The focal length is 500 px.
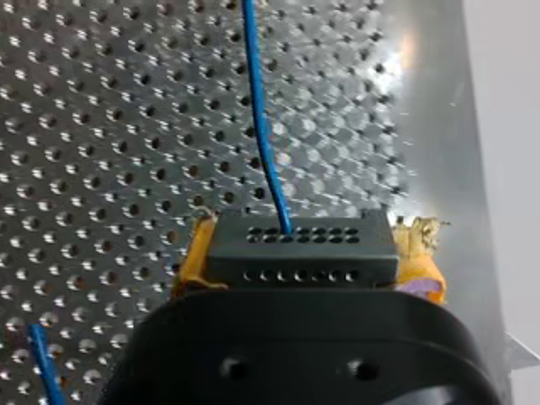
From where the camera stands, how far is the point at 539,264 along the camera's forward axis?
356 millimetres

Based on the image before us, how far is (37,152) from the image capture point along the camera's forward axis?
32.2 cm

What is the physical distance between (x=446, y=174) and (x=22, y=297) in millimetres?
283

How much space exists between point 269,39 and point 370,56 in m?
0.067

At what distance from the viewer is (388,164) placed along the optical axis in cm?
33.3

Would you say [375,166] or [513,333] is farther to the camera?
[513,333]

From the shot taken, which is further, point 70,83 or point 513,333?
point 513,333

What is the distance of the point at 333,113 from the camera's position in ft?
1.086

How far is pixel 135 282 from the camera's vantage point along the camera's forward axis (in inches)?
12.83

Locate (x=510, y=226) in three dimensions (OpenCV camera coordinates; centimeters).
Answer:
(17.2, 1.7, 35.2)

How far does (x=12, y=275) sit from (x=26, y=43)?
0.143 meters

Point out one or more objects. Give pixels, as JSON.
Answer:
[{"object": "blue cable", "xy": [260, 127]}]

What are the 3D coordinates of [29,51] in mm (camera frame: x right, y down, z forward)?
(-146, -92, 321)

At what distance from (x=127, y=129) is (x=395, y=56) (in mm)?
180

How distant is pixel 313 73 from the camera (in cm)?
33.0

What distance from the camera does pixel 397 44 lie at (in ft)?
1.091

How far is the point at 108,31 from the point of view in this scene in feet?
1.059
